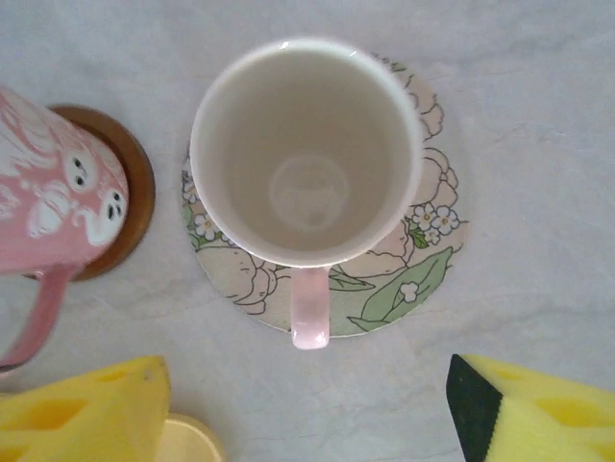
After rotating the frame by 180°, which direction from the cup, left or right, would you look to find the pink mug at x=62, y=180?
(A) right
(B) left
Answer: A
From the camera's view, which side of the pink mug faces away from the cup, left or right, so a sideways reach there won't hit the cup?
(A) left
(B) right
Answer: A
